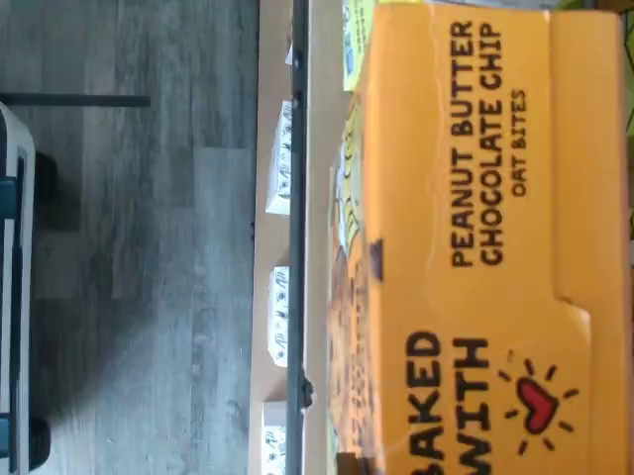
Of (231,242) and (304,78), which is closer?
(304,78)

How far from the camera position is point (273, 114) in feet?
3.075

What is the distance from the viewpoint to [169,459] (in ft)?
3.104

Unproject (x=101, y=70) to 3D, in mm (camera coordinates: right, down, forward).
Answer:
(-366, -291, 983)

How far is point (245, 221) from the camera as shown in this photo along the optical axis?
100.0 centimetres

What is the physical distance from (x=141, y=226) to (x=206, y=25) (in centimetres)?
35.8

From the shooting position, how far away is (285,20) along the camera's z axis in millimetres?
952

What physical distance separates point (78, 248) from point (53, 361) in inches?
7.04

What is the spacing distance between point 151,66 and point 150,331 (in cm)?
43.5

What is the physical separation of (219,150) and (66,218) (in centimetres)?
26.4

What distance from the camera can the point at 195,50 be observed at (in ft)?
3.312

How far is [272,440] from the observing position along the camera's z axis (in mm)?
724

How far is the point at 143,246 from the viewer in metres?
0.968

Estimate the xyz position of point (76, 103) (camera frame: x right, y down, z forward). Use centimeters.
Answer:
(-40.2, -23.5, 97.3)

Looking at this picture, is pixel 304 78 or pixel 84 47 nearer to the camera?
pixel 304 78

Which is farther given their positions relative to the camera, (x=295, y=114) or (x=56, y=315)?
(x=56, y=315)

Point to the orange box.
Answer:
(466, 248)

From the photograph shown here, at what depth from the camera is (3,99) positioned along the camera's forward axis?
0.957 meters
